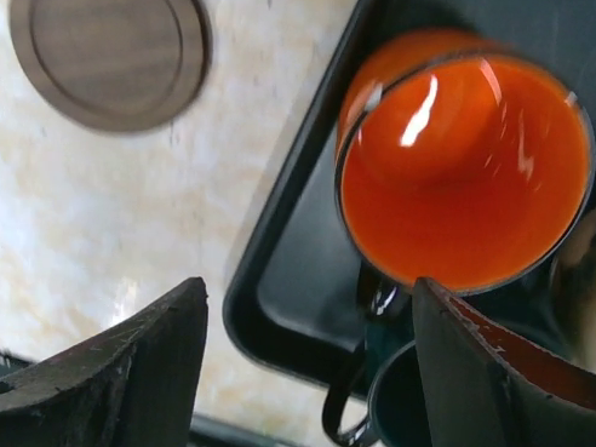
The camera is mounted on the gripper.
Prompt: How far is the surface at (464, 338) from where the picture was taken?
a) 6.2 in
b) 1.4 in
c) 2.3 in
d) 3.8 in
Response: d

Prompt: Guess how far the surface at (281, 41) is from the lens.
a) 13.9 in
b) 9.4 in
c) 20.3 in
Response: b

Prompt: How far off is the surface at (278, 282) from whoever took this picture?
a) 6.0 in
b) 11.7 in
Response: b

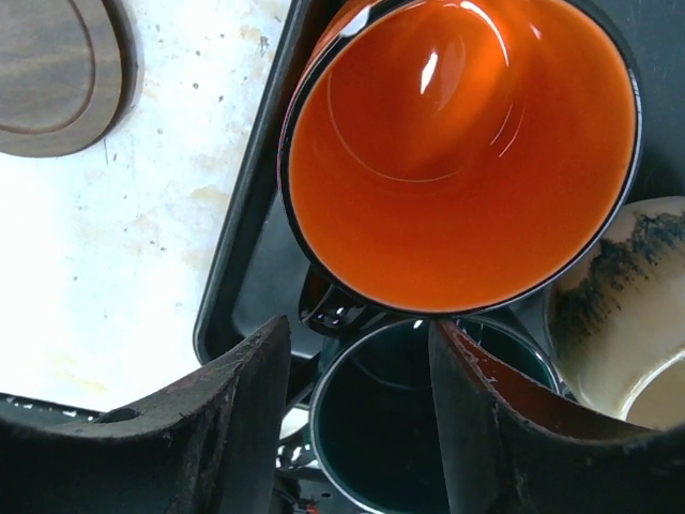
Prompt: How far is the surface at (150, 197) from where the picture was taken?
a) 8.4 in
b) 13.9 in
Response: a

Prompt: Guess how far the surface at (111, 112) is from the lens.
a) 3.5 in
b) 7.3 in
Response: b

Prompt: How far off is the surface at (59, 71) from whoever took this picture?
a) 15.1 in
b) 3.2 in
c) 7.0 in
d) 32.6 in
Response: c

